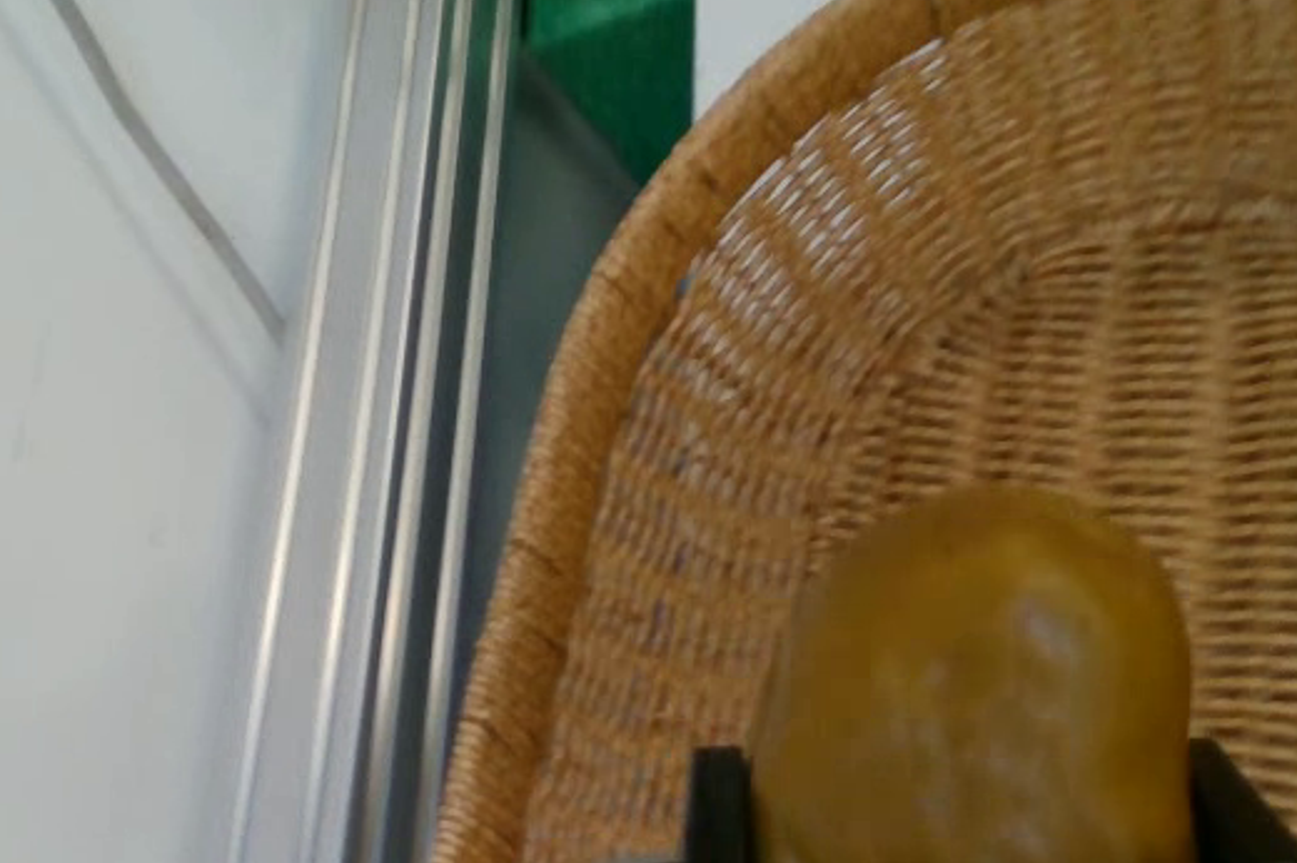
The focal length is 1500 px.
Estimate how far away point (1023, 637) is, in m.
0.159
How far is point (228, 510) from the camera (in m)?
0.563
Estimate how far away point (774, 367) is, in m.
0.405
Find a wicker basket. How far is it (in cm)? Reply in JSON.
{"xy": [1111, 235], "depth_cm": 38.6}
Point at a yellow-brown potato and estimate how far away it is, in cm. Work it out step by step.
Location: (973, 819)
Edges: (753, 782), (1186, 764)
Span in the image = sqrt((1186 - 753)**2 + (782 - 764)**2) = 433 px
Physical span ~ 4.7 cm
Depth = focal length * physical span / span in the image = 1500 * 4.7 / 433 = 16.3 cm
